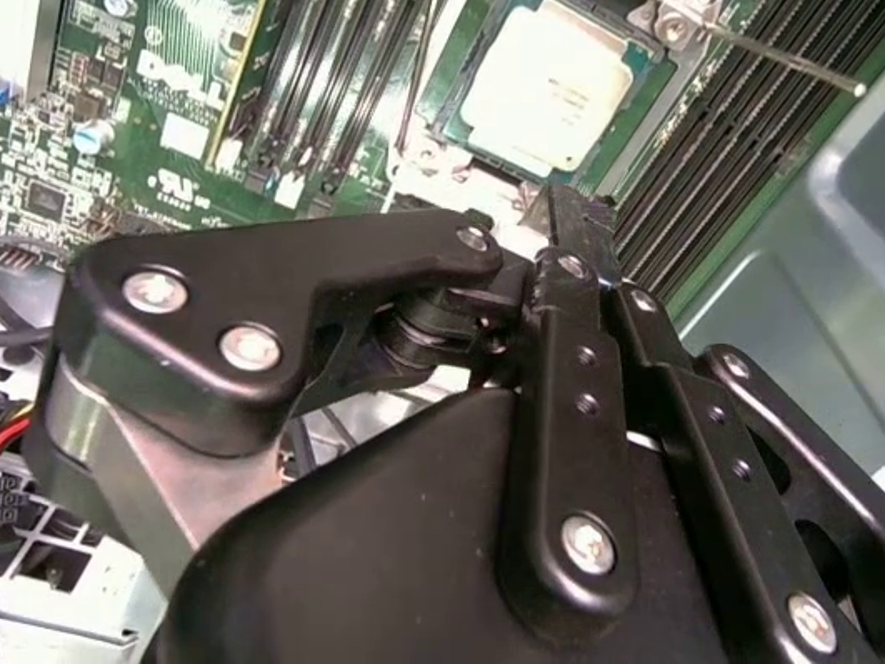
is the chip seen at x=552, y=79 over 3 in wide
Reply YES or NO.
NO

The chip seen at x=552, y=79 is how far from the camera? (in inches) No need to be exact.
Roughly 8 in

